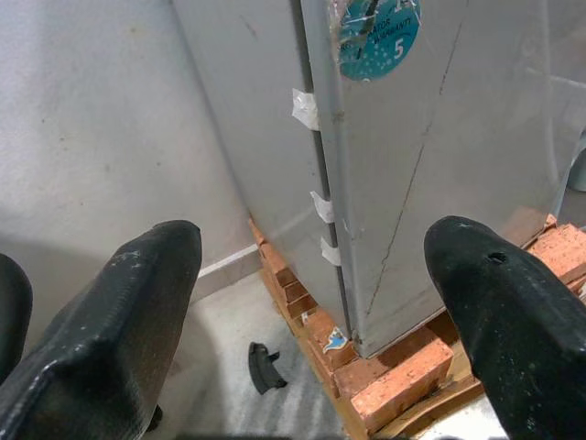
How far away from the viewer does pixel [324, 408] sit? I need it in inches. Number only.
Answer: 31.9
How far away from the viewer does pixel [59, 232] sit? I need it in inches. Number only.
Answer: 31.5
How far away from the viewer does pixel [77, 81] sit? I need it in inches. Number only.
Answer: 26.1
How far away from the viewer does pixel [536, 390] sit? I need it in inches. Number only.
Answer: 2.4
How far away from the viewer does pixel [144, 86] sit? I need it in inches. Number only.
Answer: 28.2
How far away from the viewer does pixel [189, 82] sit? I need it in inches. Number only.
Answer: 29.4
